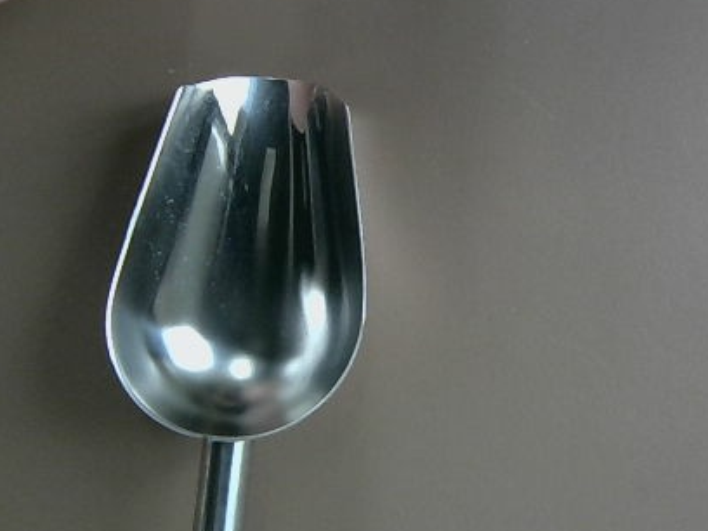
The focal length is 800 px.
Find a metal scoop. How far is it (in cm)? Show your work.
Location: (236, 301)
Opposite edges: (107, 342), (319, 403)
Size in pixels = √((319 − 107)² + (403 − 342)²) = 221 px
True size ≈ 8.4 cm
Depth = focal length × true size ÷ size in pixels = 800 × 8.4 ÷ 221 = 30.4 cm
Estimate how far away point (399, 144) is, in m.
0.346
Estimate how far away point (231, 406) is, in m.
0.316
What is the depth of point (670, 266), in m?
0.349
